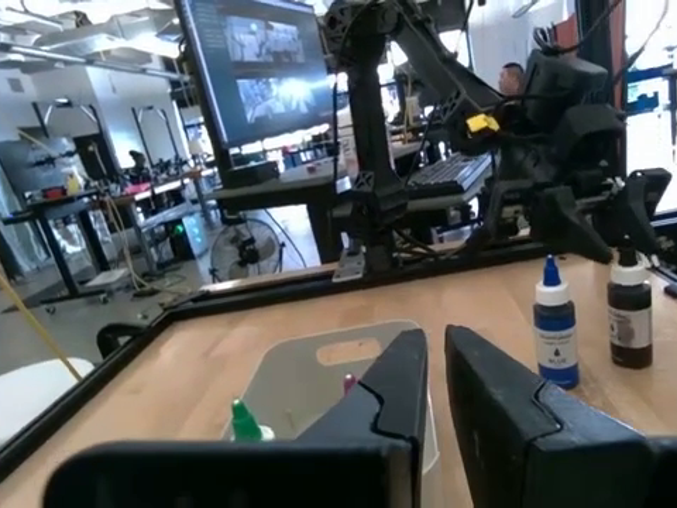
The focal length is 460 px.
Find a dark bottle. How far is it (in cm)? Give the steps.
Pixel: (628, 287)
Endpoints: (627, 243), (631, 367)
Apparent size = √((631 − 627)² + (367 − 243)²) = 124 px
True size ≈ 11.3 cm
Distance from the camera = focal length × true size / apparent size = 460 × 11.3 / 124 = 41.9 cm
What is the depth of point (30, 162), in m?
3.871
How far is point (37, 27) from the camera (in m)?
4.262
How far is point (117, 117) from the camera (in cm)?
463.9
